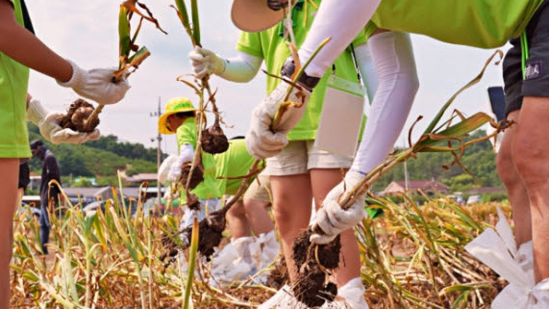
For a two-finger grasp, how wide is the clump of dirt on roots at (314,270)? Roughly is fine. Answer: ~0.1 m
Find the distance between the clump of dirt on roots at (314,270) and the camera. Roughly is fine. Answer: ~1.8 m
